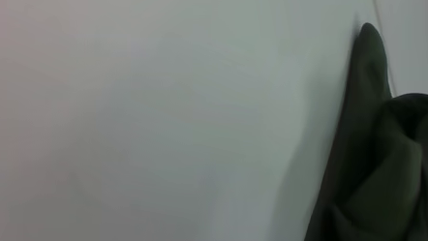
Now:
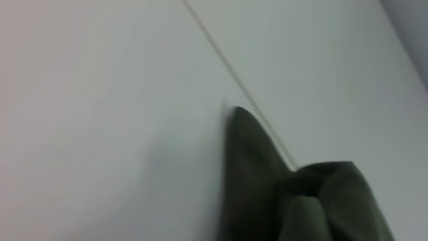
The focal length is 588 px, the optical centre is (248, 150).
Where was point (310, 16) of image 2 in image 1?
out of view
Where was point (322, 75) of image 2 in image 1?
[424, 6]
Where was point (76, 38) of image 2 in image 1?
out of view
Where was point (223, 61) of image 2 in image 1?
out of view
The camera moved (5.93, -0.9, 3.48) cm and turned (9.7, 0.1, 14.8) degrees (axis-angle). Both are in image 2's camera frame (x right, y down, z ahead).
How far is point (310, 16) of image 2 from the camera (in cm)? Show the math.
In image 1: out of view, so can't triangulate
Depth ≈ 49.3 cm
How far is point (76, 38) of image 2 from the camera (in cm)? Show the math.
In image 1: out of view, so can't triangulate
Depth ≈ 21.2 cm
